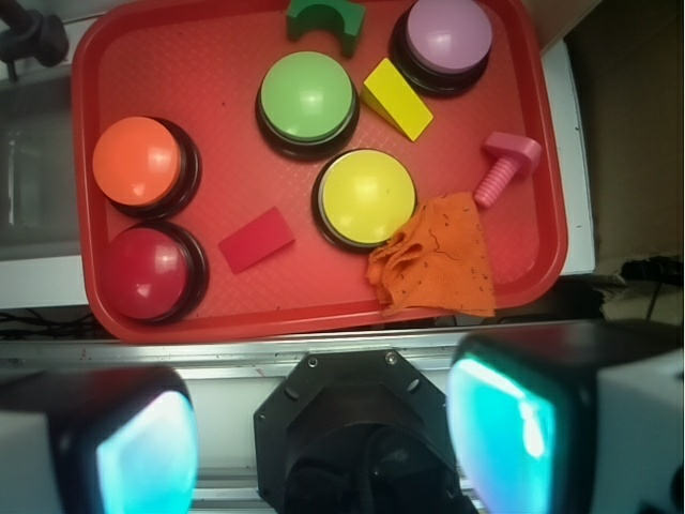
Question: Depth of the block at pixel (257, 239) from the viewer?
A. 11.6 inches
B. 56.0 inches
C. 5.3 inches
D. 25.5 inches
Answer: A

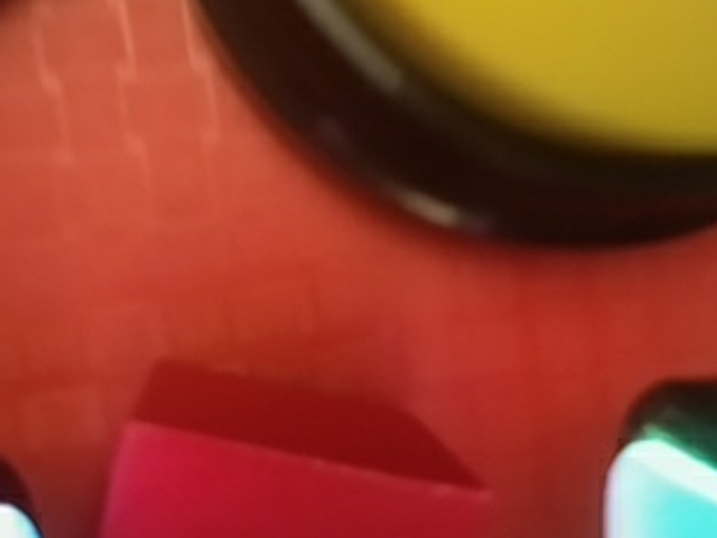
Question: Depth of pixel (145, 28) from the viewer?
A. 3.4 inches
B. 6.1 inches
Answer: A

